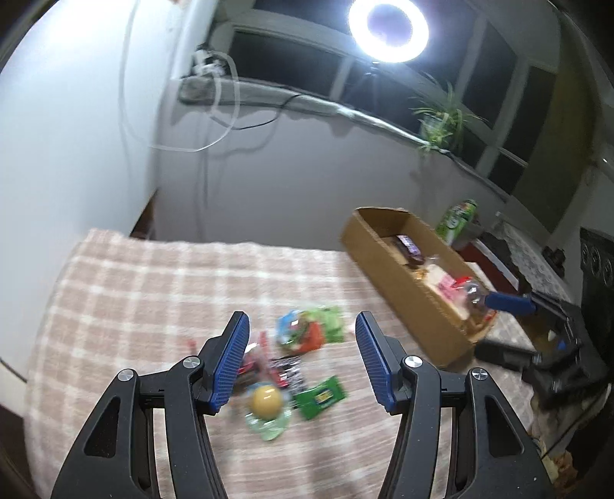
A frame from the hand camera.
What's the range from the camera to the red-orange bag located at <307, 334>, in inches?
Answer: 8.3 in
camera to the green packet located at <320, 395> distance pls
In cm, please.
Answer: 17.4 cm
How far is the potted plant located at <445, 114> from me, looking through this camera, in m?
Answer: 0.559 m
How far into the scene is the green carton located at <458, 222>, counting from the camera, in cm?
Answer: 81.4 cm
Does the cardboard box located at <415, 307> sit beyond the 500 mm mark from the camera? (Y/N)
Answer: N
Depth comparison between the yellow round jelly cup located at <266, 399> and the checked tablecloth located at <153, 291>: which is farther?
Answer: the checked tablecloth
